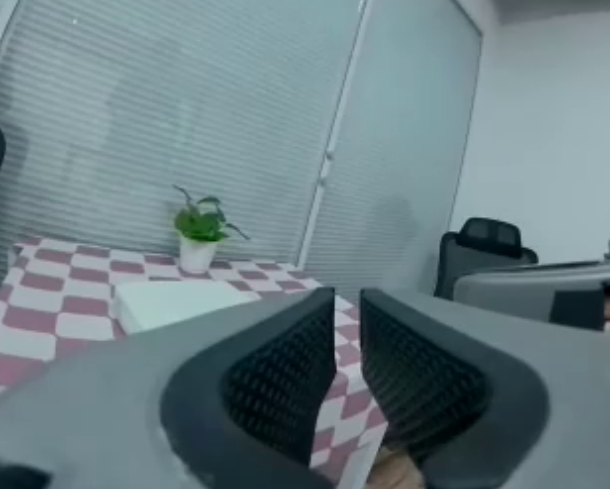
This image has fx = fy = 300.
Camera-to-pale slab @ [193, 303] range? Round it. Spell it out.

fifty-nine centimetres

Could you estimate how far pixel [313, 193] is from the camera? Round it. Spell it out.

one hundred sixteen centimetres

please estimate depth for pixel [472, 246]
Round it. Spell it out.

one hundred fifty-one centimetres

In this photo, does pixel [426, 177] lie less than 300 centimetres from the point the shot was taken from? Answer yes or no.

yes

